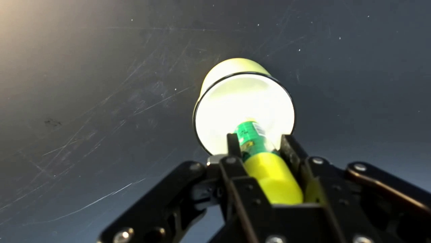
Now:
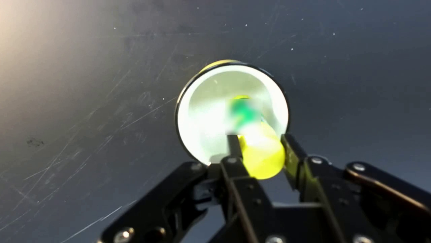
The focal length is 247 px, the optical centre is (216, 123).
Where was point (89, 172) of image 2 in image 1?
[103, 151]
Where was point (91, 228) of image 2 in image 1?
[103, 201]
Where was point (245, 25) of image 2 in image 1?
[258, 24]
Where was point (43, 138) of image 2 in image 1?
[60, 119]
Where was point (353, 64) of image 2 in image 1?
[354, 67]
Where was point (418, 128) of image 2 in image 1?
[406, 127]
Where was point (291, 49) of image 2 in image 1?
[299, 50]
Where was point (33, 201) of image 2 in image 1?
[50, 175]
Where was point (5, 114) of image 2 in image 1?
[24, 96]
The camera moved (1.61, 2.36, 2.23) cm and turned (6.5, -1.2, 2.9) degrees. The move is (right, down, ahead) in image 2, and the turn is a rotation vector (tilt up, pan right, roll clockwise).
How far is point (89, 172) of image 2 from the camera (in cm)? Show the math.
Match in image 1: (103, 151)
Lens distortion: small
Without the rotation = (103, 151) rotated by (-6.5, 1.2, -2.9) degrees = (109, 185)
Parallax in x = 109 − 89 = 20 px
Pixels from centre = 109 − 216 = -107 px
Depth = (focal length × move right − pixels from centre × move ahead) ÷ parallax = (247 × 1.61 − (-107) × 2.23) ÷ 20 = (397.67 − (-238.61)) ÷ 20 = 636.28 ÷ 20 = 31.8 cm
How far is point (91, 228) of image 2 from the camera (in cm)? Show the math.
Match in image 1: (103, 201)
Lens distortion: small
Without the rotation = (103, 201) rotated by (-6.5, 1.2, -2.9) degrees = (109, 238)
Parallax in x = 109 − 91 = 18 px
Pixels from centre = 109 − 216 = -107 px
Depth = (focal length × move right − pixels from centre × move ahead) ÷ parallax = (247 × 1.61 − (-107) × 2.23) ÷ 18 = (397.67 − (-238.61)) ÷ 18 = 636.28 ÷ 18 = 35.3 cm
